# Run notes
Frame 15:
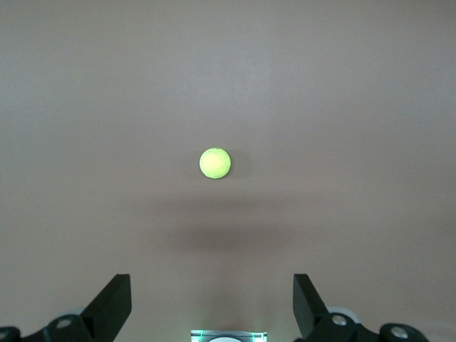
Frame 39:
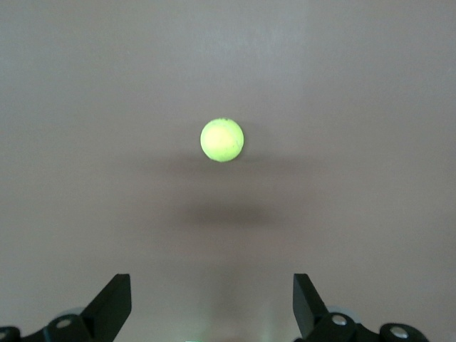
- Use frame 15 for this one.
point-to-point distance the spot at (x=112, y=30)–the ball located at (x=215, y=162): 36 centimeters
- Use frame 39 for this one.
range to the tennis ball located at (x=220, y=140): 40 centimeters
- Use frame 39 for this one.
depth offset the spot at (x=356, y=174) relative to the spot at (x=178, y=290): -8 centimeters
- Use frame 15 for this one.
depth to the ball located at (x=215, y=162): 57 centimeters
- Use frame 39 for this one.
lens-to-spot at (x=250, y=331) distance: 55 centimeters
